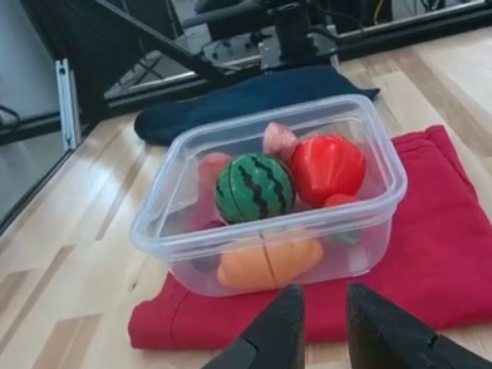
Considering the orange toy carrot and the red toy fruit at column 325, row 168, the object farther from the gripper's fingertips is the red toy fruit.
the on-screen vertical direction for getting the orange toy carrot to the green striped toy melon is up
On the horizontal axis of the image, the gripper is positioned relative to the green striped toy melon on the right.
